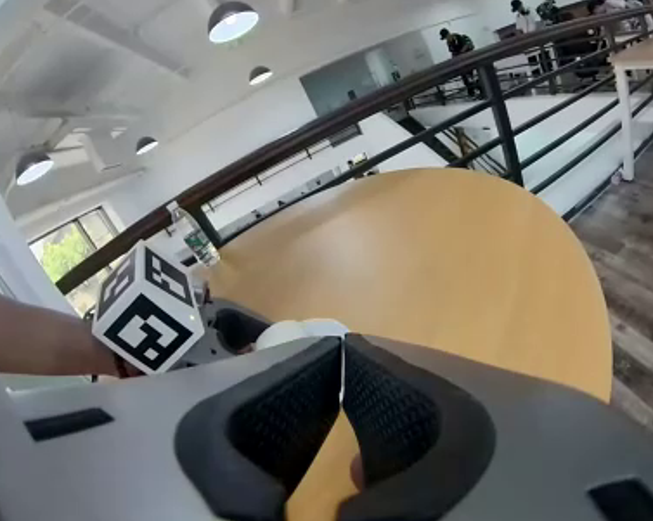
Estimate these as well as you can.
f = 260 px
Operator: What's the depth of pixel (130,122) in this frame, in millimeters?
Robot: ~4685 millimeters
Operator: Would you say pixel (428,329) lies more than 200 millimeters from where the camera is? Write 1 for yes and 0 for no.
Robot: 1
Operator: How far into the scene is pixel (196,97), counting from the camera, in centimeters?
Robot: ~497.2 centimeters
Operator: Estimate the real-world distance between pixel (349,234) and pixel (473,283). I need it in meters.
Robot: ~0.303 meters
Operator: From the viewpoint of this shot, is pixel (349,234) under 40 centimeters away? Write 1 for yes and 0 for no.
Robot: 0
